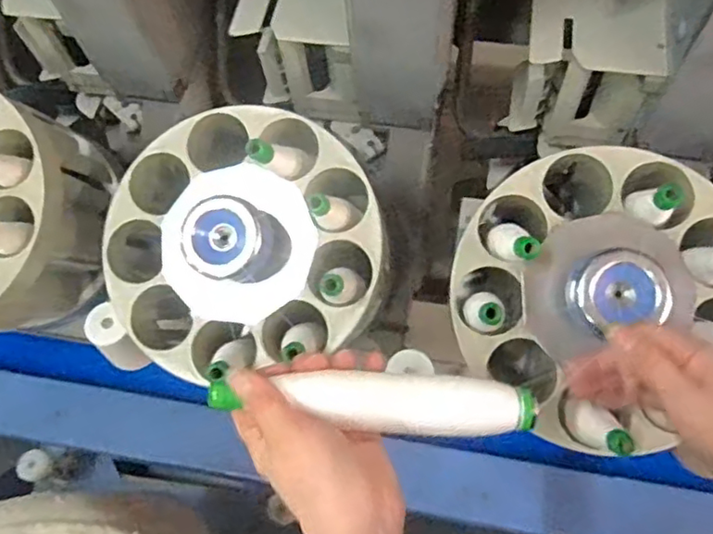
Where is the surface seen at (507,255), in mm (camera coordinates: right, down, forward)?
(132, -10, 531)

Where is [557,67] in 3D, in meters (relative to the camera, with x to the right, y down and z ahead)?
(0.235, -0.233, 0.703)

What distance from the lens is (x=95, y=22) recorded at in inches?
26.27

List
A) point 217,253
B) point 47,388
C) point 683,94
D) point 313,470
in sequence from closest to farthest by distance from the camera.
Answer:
point 313,470 → point 217,253 → point 683,94 → point 47,388

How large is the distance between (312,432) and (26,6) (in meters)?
0.65

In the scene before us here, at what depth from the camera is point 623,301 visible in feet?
1.56

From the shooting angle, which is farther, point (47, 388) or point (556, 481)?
point (47, 388)

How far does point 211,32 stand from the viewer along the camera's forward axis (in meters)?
0.80

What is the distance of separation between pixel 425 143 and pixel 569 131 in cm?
18.4

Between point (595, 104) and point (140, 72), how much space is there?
1.786 ft

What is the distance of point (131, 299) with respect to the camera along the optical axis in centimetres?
56.7

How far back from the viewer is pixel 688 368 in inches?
15.17

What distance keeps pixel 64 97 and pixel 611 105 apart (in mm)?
745

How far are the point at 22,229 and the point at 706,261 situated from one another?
2.028 ft

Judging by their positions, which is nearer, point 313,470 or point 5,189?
point 313,470

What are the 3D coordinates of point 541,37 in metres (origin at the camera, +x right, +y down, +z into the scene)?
(0.197, -0.244, 0.641)

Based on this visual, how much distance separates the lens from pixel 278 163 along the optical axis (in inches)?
21.45

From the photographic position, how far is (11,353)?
1.14 metres

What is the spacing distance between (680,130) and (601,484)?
555 mm

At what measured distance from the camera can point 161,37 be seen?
702 mm

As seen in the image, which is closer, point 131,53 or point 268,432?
point 268,432

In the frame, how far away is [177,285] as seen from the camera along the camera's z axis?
1.864 ft

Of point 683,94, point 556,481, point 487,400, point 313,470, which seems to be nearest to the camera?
point 313,470
